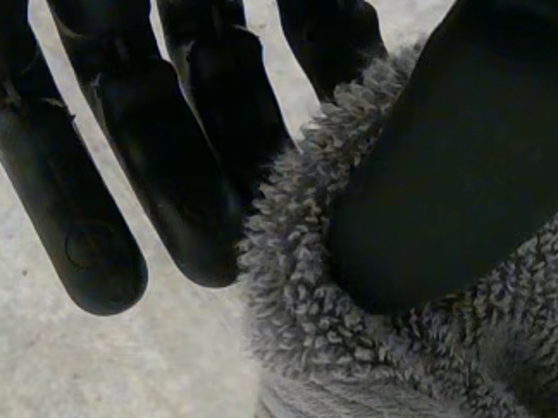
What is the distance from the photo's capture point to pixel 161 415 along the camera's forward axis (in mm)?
647

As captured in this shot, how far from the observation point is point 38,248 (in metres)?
0.645

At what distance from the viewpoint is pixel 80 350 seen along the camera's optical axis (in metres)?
0.637

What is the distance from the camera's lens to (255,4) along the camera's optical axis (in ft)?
2.527

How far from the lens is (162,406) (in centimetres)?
64.9

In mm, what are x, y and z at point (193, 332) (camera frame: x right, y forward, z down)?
(-85, 674, 126)

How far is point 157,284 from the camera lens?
2.208ft

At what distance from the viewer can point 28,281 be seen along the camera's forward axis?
2.087 ft

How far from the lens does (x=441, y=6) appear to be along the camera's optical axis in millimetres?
853

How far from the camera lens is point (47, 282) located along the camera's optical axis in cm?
64.0
